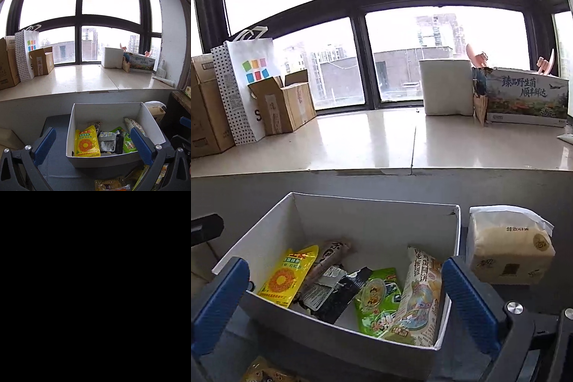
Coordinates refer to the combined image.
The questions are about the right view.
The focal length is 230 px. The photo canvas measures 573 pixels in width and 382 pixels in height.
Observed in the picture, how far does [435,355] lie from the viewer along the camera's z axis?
15.6cm

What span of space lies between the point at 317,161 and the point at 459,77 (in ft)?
1.612

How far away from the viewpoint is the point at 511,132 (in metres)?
0.536

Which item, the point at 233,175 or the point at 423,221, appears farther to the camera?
the point at 233,175

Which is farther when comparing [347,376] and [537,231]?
[537,231]

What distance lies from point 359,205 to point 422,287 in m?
0.158

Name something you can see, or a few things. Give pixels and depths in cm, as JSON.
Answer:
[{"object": "green packet", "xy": [378, 303], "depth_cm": 30.1}, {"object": "white open box", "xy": [370, 205], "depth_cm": 35.6}, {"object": "long biscuit pack", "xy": [419, 294], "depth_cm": 26.2}, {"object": "yellow packet", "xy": [285, 277], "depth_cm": 32.1}]

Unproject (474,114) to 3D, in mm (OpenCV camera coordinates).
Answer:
(305, -243, 683)

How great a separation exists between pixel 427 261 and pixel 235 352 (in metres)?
0.321

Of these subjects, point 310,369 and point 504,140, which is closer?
point 310,369

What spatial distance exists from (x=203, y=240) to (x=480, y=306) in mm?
164

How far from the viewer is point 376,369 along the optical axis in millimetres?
221

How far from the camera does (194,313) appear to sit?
0.174 ft

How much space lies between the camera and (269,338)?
265 mm

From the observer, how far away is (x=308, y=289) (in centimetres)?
31.9

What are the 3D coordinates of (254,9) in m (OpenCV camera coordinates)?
(-0.557, -0.885, 0.734)

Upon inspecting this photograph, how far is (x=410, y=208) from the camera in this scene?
1.109 feet

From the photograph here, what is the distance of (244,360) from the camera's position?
0.742 ft
